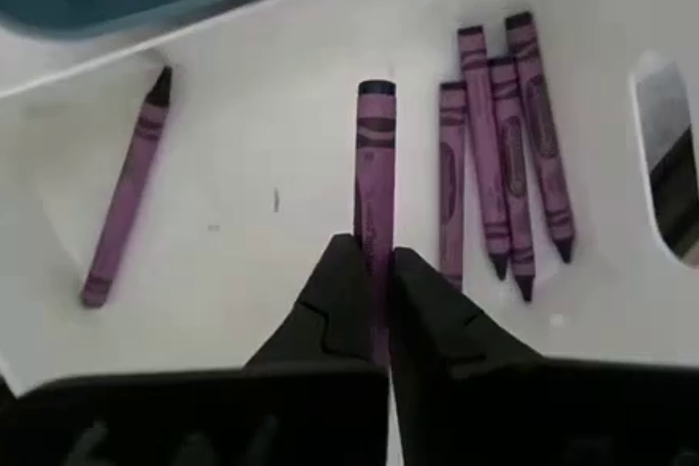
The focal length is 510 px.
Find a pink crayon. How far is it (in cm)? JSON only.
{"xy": [503, 64], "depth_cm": 16.8}
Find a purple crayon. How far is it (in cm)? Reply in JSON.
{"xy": [126, 198], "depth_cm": 17.7}
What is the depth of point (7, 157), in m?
0.173
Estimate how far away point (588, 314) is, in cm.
18.2
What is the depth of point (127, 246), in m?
0.186
